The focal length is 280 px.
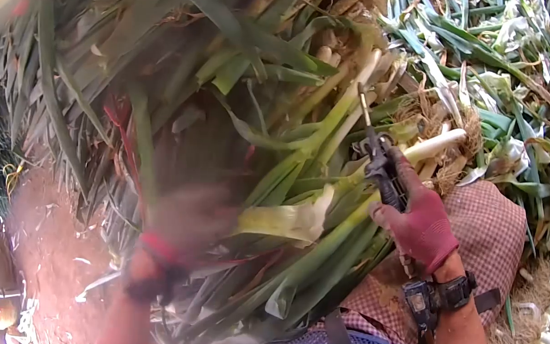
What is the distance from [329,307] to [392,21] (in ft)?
2.747

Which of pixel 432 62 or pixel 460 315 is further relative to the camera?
pixel 432 62

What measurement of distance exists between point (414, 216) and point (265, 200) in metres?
0.258

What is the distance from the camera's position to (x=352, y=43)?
20.88 inches

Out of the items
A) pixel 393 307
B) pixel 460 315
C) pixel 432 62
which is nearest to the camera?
pixel 460 315

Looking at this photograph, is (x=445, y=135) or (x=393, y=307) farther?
(x=445, y=135)

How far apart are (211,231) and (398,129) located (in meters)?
0.390

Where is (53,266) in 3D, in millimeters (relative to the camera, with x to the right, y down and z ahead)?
(-1304, 589, 1200)

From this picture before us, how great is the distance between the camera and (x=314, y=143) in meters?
0.486

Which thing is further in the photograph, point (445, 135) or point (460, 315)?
point (445, 135)

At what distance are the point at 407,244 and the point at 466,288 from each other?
0.331 feet

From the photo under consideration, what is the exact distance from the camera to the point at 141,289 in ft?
0.944

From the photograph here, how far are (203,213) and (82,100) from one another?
0.809 ft

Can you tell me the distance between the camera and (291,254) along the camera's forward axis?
0.483 metres

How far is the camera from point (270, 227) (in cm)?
39.0

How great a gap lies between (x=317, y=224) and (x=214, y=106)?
9.99 inches

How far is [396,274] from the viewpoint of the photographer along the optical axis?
16.92 inches

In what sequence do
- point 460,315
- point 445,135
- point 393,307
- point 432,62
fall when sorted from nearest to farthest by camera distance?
point 460,315, point 393,307, point 445,135, point 432,62

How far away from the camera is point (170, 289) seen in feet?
1.098

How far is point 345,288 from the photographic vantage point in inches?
20.27

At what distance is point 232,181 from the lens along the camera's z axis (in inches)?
19.39

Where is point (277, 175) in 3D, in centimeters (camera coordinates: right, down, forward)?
(0.4, 0.6, 47.7)

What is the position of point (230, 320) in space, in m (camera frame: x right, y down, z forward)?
(-0.071, 0.265, 0.442)
